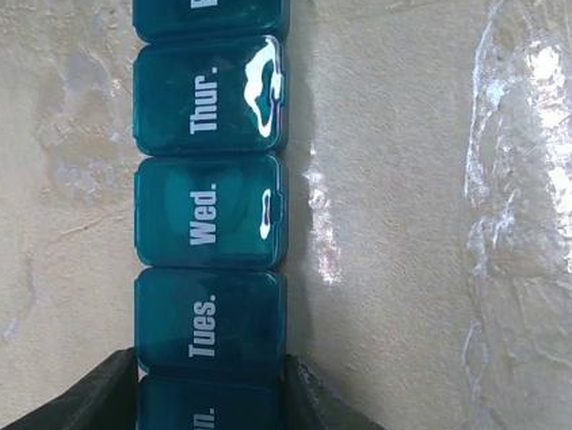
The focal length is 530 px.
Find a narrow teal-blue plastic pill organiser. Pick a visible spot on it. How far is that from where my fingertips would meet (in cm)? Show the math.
Where the fingertips would meet: pixel (211, 367), depth ≈ 14.8 cm
Narrow teal-blue plastic pill organiser: pixel (212, 7), depth ≈ 12.9 cm
Forward = object depth − fingertip depth = 12.9 − 14.8 = -1.9 cm
Right of the fingertips ≈ 0.1 cm
Down from the fingertips ≈ -9.1 cm
Straight-line distance = √(forward² + right² + down²) = √((-1.9)² + 0.1² + (-9.1)²) = 9.3 cm
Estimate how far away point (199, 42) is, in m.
0.131
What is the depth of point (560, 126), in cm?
13.0
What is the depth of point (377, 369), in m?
0.146
